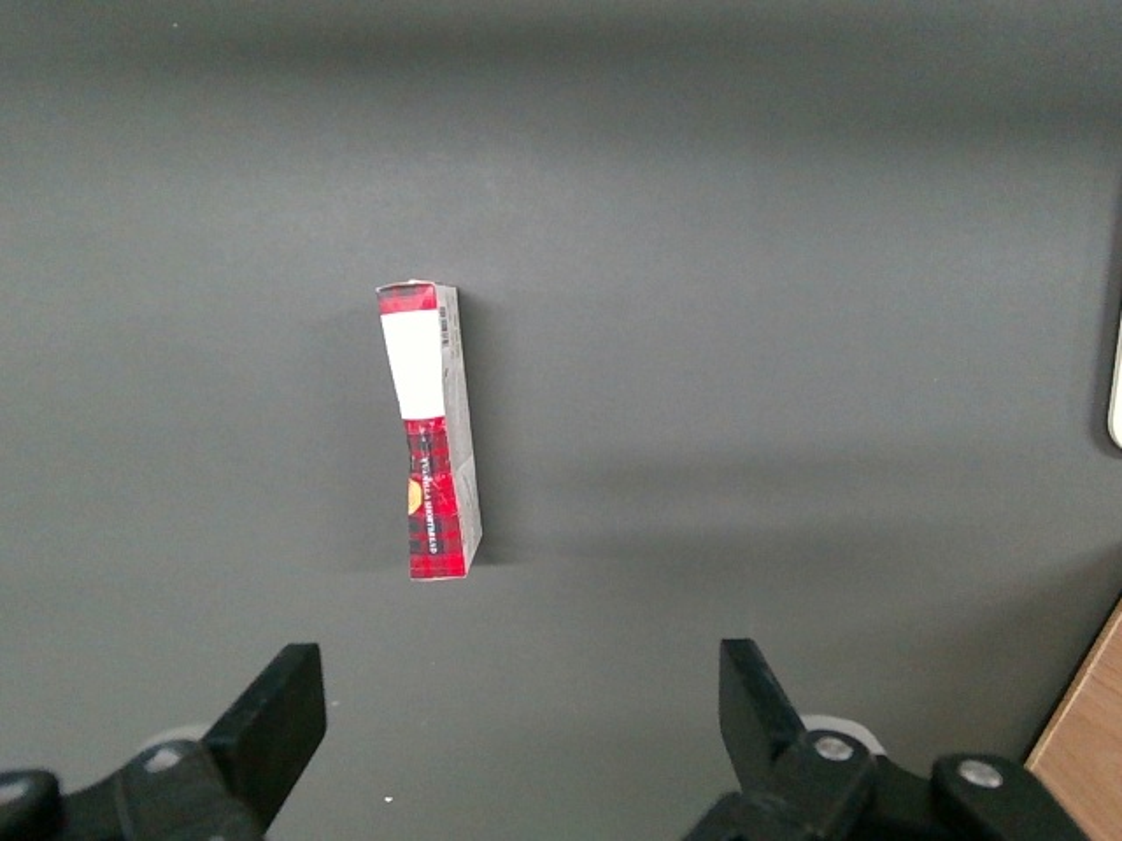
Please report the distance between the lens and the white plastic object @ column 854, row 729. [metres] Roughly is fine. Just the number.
0.59

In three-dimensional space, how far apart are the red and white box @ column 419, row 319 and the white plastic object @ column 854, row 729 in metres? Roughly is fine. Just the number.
0.50

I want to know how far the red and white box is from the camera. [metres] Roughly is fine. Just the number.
0.43

